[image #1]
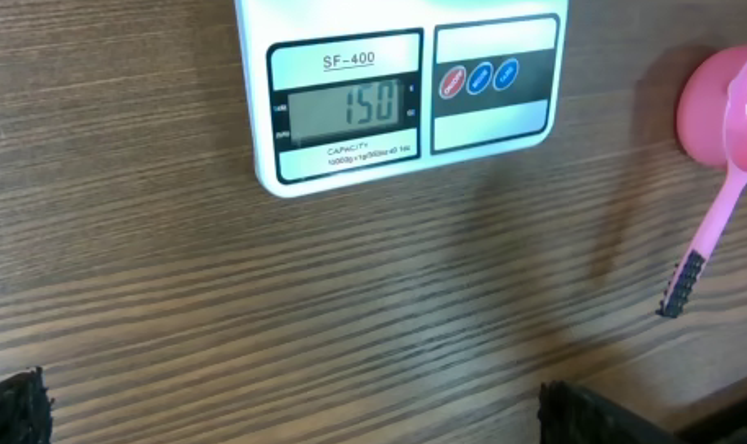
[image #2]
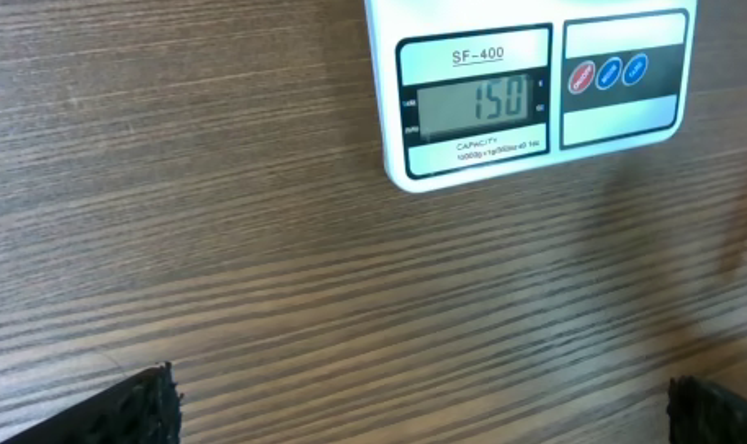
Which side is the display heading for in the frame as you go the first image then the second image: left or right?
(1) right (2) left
1
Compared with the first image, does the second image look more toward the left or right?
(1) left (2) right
1
